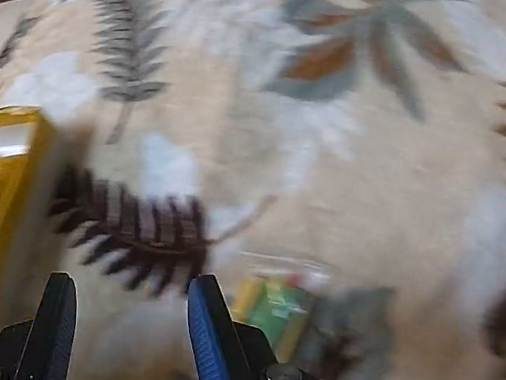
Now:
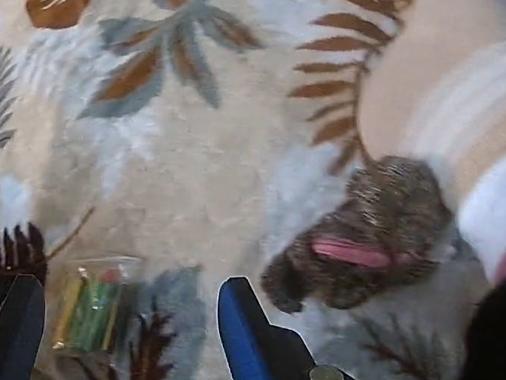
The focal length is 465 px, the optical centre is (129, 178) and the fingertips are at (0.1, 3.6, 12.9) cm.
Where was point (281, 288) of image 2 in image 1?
[495, 332]
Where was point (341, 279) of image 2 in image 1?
out of view
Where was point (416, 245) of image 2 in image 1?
out of view
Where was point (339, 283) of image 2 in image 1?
out of view
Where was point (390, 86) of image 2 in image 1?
out of view
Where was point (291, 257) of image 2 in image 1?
out of view
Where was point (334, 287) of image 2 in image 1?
out of view
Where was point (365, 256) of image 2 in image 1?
out of view
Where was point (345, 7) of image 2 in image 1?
out of view
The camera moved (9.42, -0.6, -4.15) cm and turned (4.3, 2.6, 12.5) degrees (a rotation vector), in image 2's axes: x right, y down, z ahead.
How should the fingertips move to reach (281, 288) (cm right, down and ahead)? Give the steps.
Same point in image 1: (495, 332)
Lens distortion: too large to triangulate
Depth ≈ 18.9 cm
Right of the camera ≈ 6.6 cm
Down from the camera ≈ 4.7 cm
From the fingertips = (right, down, depth) − fingertips = (6.6, 4.7, 18.9) − (0.1, 3.6, 12.9) = (6.5, 1.1, 6.0) cm
Is that point where the fingertips would close? no
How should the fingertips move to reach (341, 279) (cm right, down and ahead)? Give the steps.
Same point in image 1: out of view, so can't triangulate
Depth ≈ 17.4 cm
Right of the camera ≈ 8.7 cm
Down from the camera ≈ 4.2 cm
From the fingertips = (right, down, depth) − fingertips = (8.7, 4.2, 17.4) − (0.1, 3.6, 12.9) = (8.6, 0.6, 4.5) cm
Is that point where the fingertips would close? no
